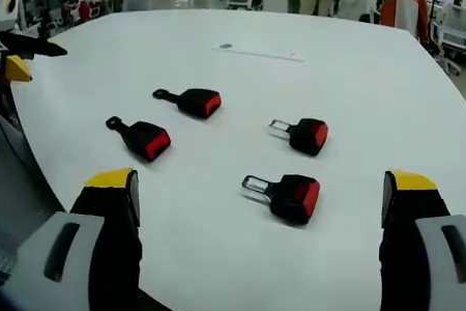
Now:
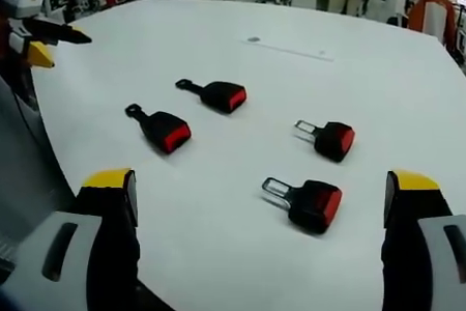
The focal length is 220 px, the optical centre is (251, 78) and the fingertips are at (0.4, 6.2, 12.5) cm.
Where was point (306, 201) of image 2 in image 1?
[285, 194]
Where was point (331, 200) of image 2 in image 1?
[310, 191]
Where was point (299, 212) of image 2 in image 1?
[279, 205]
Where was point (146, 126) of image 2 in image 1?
[127, 137]
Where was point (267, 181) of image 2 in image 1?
[247, 179]
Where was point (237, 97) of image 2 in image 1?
[212, 103]
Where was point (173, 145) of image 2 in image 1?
[154, 153]
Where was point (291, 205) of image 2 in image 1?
[272, 200]
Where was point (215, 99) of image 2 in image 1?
[192, 105]
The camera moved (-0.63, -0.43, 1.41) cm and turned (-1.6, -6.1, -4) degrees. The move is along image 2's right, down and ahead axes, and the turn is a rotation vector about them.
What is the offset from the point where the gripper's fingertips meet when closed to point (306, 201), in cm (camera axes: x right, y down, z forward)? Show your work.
Same point in image 1: (285, 194)
Lens distortion: too large to triangulate
Depth by eye ≈ 19.4 cm
Right of the camera ≈ 5.6 cm
Down from the camera ≈ 12.5 cm
From the fingertips = (right, down, depth) - fingertips = (5.6, 12.5, 19.4) - (0.4, 6.2, 12.5) = (5.2, 6.3, 6.9) cm
If I closed now, would that point be between the fingertips? no
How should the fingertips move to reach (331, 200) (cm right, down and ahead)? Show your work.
Same point in image 1: (310, 191)
Lens distortion: too large to triangulate
Depth by eye ≈ 19.1 cm
Right of the camera ≈ 8.3 cm
Down from the camera ≈ 12.6 cm
From the fingertips = (right, down, depth) - fingertips = (8.3, 12.6, 19.1) - (0.4, 6.2, 12.5) = (7.9, 6.4, 6.6) cm
If I closed now, would that point be between the fingertips? no
